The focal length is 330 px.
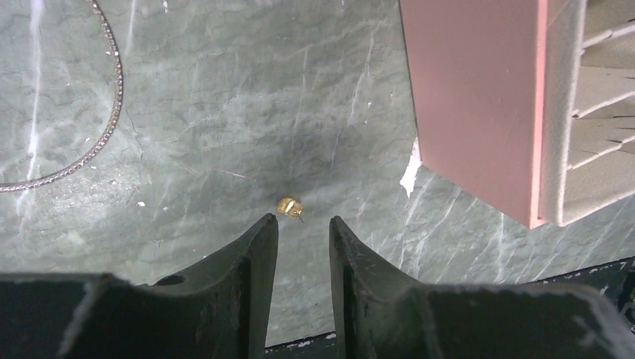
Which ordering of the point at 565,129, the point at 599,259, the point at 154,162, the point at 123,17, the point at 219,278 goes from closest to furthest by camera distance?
the point at 219,278 → the point at 565,129 → the point at 123,17 → the point at 154,162 → the point at 599,259

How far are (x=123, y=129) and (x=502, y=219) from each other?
0.25m

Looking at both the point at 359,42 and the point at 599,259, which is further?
the point at 599,259

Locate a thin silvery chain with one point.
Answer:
(110, 123)

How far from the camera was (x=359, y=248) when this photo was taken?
10.1cm

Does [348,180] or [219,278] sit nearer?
[219,278]

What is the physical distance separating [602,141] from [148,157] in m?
0.19

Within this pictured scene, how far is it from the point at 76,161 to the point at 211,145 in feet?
0.19

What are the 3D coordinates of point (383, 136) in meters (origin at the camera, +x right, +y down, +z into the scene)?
(0.037, -0.024, 0.182)

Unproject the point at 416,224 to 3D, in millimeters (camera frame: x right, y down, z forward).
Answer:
(66, 30, 216)

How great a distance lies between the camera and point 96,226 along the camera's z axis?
15.5 centimetres

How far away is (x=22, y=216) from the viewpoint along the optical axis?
0.14 meters

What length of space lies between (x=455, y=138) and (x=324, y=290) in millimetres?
126

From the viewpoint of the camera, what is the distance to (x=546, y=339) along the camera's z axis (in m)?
0.03

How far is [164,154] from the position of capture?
15.1 centimetres

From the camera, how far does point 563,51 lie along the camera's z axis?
0.09 m

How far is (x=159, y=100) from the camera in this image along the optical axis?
5.58 inches

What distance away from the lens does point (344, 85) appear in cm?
16.4

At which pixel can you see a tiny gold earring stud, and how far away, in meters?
(290, 207), 0.177 meters
